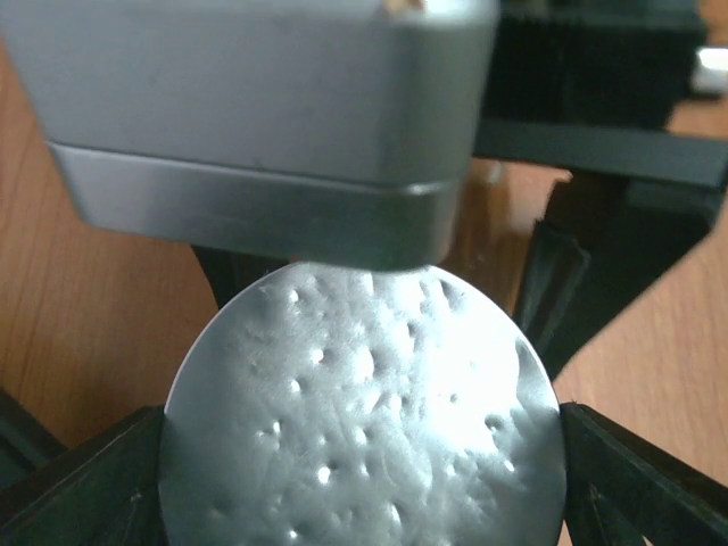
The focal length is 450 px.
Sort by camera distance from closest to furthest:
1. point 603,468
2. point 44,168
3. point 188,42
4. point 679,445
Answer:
point 188,42, point 603,468, point 679,445, point 44,168

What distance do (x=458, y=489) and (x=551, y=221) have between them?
0.075m

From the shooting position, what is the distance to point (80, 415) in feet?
0.520

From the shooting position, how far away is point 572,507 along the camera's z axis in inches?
2.69

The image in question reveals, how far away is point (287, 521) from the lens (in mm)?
83

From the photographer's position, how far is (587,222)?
0.332 feet

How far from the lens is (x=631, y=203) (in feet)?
0.291

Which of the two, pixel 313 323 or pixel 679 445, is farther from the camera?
pixel 679 445

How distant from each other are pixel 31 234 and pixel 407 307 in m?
0.163

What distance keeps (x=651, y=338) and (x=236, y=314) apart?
14.2 cm

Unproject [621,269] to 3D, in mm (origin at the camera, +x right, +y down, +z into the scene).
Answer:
(58, -1, 97)

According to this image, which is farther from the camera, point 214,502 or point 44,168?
point 44,168

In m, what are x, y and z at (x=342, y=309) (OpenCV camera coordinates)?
(-0.004, 0.008, 0.102)

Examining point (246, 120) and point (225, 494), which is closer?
point (246, 120)

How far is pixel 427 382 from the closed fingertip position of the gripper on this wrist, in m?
0.018

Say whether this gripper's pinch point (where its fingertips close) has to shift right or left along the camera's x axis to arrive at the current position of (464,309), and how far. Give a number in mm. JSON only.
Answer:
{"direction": "right", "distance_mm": 23}

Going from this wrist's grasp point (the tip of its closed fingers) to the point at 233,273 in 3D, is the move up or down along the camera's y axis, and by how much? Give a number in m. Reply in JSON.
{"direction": "up", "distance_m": 0.035}

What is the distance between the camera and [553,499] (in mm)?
83

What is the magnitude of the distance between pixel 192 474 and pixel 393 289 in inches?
2.22

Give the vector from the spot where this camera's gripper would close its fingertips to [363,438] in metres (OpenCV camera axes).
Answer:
(0.000, -0.001, -0.005)

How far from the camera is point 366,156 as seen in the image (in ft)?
0.126

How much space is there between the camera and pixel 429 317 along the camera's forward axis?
10.0 centimetres

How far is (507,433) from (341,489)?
35 millimetres

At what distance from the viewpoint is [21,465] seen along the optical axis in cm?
12.5

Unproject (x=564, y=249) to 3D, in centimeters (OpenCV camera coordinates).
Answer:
(5.0, -0.6, 10.8)

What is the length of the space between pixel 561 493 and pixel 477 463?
1.9 centimetres

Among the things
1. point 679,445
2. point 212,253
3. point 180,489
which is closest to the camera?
point 180,489
